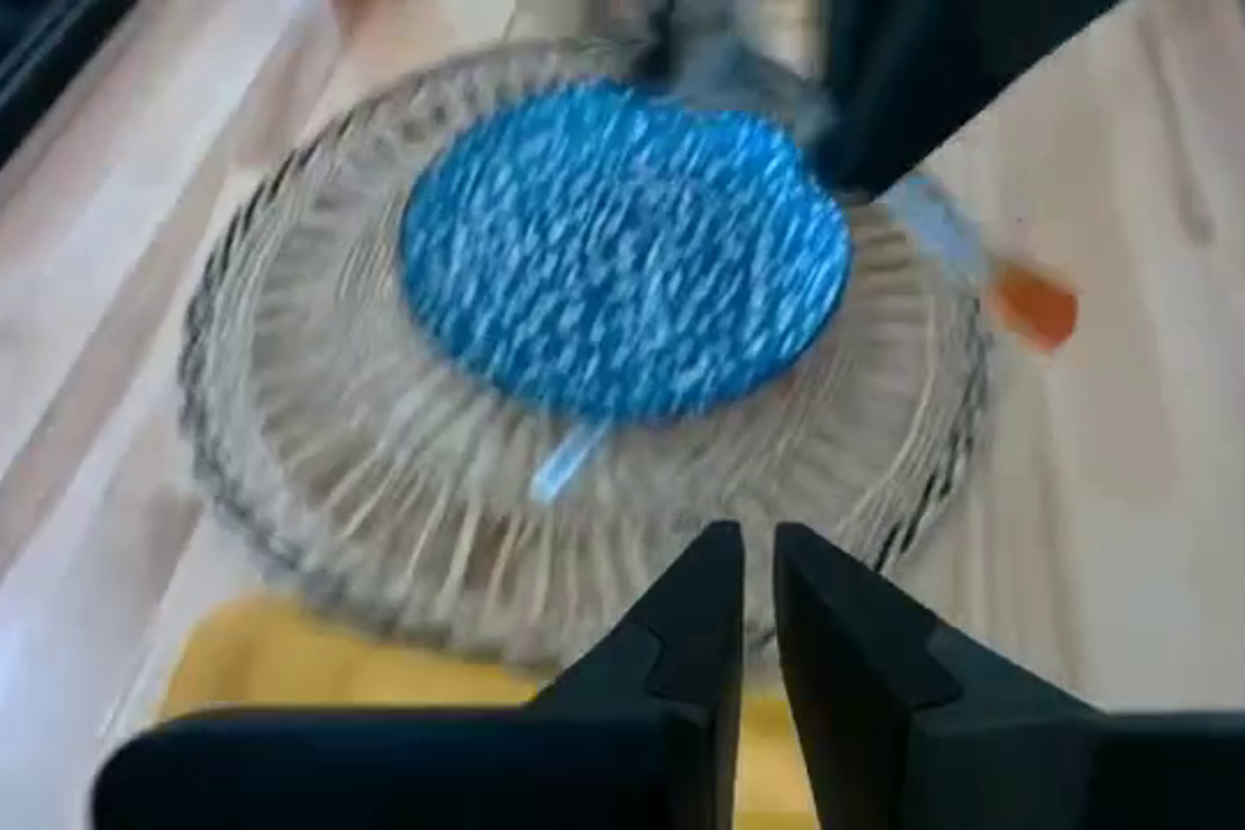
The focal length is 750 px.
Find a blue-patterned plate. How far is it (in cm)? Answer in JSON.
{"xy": [625, 240], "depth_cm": 36.5}
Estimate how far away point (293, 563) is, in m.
0.289
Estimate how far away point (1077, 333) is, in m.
0.364
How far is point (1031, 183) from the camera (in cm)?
40.9
